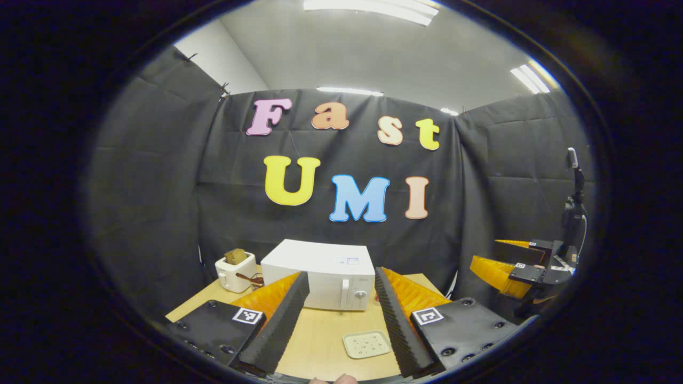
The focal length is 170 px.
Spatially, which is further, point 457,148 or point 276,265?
point 457,148

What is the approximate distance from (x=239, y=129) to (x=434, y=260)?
1.820 meters

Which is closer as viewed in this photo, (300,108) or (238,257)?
(238,257)

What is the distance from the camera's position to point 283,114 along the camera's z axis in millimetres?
1043

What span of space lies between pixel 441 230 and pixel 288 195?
1.114 metres

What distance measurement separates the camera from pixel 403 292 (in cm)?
10.3

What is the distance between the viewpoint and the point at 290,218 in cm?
100.2

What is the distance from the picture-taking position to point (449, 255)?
1.043 m

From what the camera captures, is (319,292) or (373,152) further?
(373,152)

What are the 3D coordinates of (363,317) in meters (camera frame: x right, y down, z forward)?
(0.094, 0.591, 0.543)

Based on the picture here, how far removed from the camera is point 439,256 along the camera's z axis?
1061 mm

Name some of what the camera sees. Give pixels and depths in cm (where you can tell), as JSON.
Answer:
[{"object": "white microwave", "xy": [320, 272], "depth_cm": 54.6}, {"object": "white toaster", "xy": [231, 270], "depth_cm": 54.9}, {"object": "pale square plate", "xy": [366, 344]}, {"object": "wooden table", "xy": [320, 336]}]

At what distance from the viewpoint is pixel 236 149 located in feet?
3.173

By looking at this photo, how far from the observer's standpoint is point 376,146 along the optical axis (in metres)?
1.089

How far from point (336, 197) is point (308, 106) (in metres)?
0.776

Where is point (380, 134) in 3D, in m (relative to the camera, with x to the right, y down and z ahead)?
(0.272, -0.478, 1.095)

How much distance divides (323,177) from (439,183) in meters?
0.848

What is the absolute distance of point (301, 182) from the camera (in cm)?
102.5
